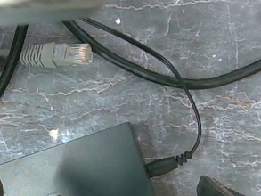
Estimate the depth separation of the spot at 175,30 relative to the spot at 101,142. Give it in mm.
30 mm
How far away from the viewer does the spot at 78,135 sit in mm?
211 mm
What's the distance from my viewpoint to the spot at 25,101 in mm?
217 mm
